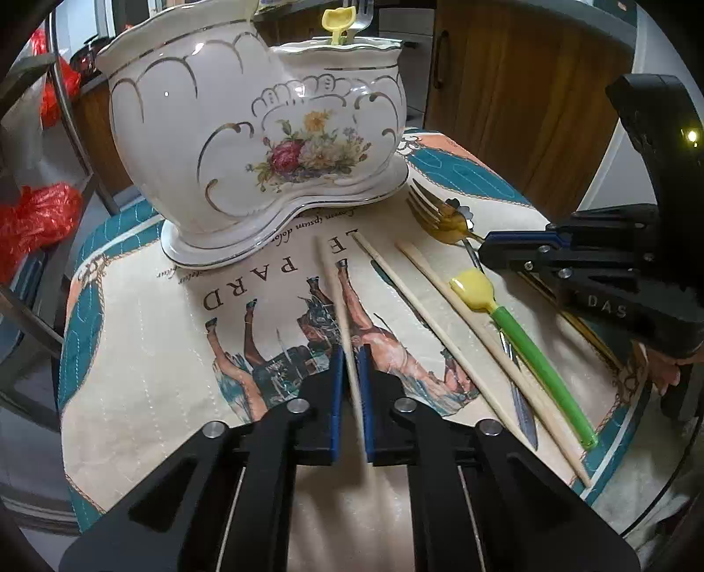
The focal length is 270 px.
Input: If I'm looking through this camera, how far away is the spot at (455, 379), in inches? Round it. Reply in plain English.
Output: 5 inches, roughly.
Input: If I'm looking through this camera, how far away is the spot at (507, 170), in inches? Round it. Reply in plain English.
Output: 17 inches, roughly.
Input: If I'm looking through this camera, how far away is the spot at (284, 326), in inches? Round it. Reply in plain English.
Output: 5 inches, roughly.
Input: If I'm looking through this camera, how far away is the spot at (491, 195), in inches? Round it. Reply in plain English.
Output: 8 inches, roughly.
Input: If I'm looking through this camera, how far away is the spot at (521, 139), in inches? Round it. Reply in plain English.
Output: 14 inches, roughly.
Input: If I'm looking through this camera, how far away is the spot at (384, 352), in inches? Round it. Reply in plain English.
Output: 5 inches, roughly.
